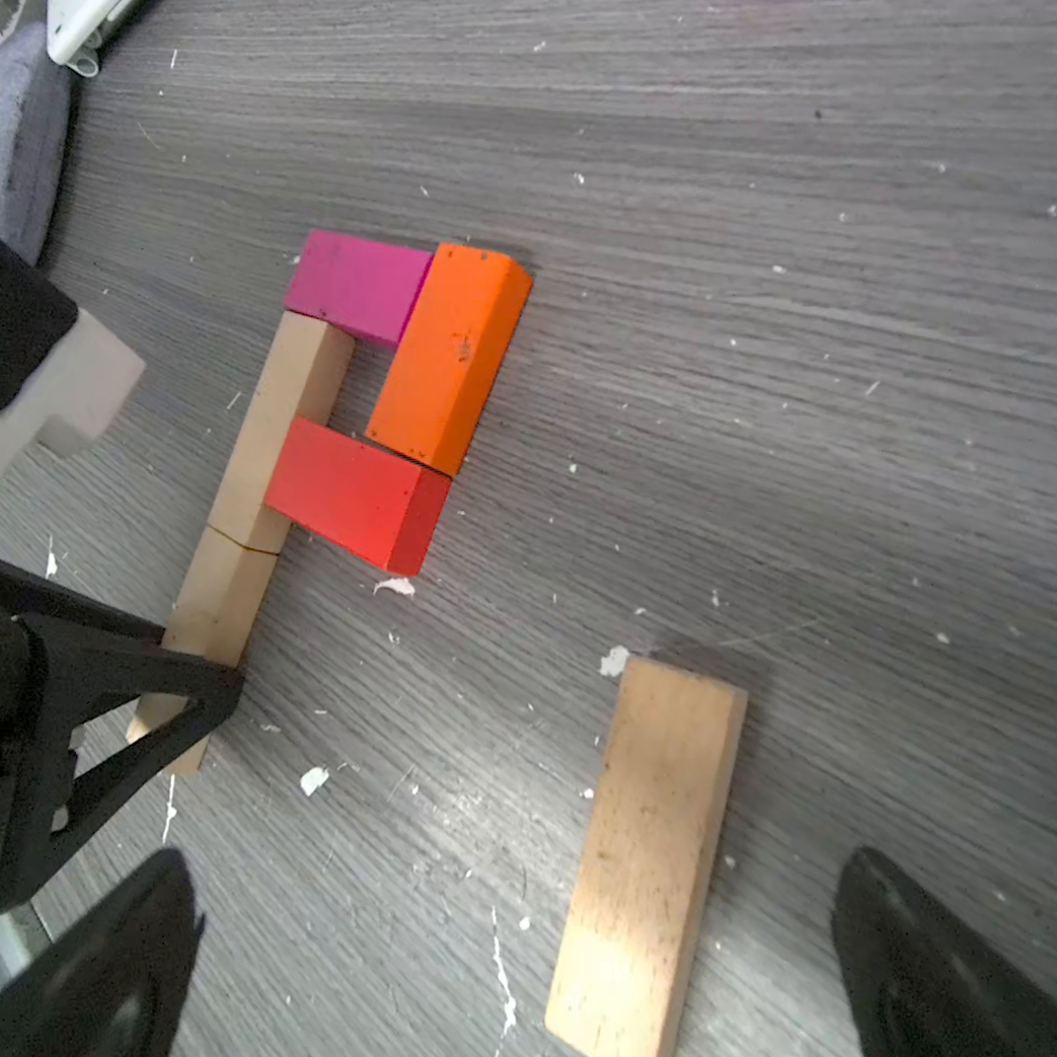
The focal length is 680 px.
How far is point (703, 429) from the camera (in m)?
0.167
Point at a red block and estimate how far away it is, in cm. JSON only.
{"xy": [357, 501], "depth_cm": 20.2}
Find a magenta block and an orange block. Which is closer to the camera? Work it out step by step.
Magenta block: at (363, 283), depth ≈ 22.0 cm
Orange block: at (453, 358), depth ≈ 19.4 cm
Comparison: 19.4 < 22.0
Closer: orange block
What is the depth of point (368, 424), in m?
0.207
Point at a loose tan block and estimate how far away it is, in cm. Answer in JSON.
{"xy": [654, 857], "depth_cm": 13.8}
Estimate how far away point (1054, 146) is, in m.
0.141
